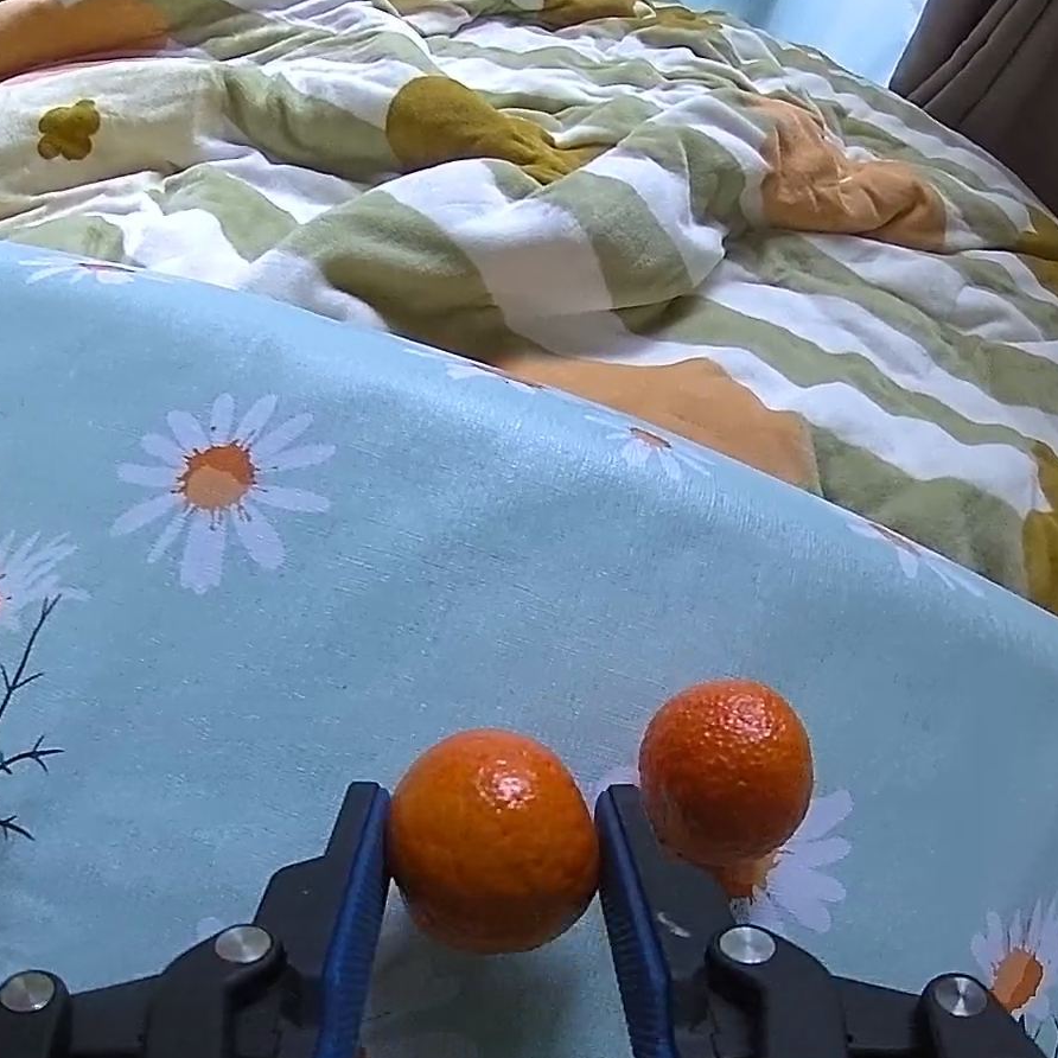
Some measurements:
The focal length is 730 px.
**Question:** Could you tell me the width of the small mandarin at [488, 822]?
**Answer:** 0.032 m.

